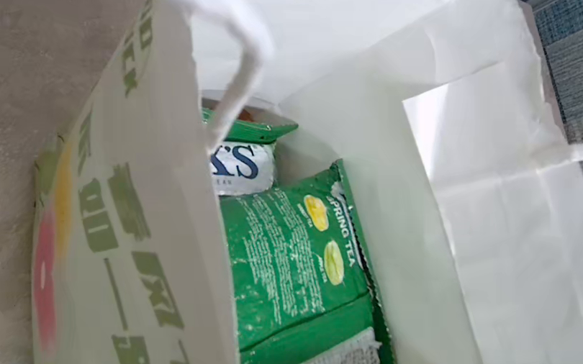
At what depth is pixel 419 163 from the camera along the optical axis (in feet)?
0.841

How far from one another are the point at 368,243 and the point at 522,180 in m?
0.089

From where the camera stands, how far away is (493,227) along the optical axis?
0.244 meters

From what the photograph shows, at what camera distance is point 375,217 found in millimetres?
283

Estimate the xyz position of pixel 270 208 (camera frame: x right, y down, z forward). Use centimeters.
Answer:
(-1.3, 1.2, 25.8)

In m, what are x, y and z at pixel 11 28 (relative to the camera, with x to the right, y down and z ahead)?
(-0.201, -0.103, 0.322)

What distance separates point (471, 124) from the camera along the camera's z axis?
24.1 centimetres

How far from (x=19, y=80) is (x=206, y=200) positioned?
0.285m

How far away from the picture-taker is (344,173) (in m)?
0.293

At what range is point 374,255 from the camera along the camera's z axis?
0.937 ft

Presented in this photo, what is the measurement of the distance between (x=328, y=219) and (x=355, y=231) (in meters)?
0.021

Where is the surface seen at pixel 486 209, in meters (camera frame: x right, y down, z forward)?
(0.092, 0.011, 0.244)

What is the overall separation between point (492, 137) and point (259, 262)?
124 mm

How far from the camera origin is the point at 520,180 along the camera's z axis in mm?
235

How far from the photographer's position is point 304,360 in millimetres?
251

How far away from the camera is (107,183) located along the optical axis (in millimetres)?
141
